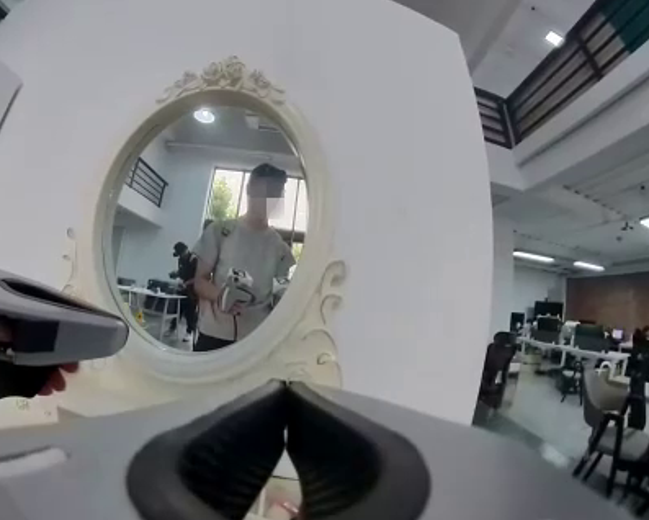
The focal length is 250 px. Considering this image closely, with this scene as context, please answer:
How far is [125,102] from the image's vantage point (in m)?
0.415

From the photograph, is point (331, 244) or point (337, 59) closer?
point (331, 244)

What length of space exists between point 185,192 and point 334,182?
314mm

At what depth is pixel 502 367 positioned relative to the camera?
8.556ft

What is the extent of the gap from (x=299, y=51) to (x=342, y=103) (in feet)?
0.616

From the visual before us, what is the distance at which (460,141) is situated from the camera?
1.860ft

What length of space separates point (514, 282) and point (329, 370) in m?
4.365

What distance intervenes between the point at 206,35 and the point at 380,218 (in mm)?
647

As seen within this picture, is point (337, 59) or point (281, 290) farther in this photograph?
point (337, 59)

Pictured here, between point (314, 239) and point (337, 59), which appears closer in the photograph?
point (314, 239)

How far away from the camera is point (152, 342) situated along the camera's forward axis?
40.4cm

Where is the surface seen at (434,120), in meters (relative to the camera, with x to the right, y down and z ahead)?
(0.280, -0.344, 0.555)

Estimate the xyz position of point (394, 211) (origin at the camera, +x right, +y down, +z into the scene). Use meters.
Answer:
(0.144, -0.097, 0.496)

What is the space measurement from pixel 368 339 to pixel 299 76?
1.917 feet

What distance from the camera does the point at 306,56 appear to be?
0.499 meters

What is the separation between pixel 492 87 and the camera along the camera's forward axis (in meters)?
3.207

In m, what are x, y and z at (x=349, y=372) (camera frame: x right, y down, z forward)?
(0.049, 0.207, 0.439)

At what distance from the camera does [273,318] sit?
0.419 meters

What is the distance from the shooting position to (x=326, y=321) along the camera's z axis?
438 millimetres

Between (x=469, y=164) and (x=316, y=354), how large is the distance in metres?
0.571

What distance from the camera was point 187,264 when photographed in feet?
1.470
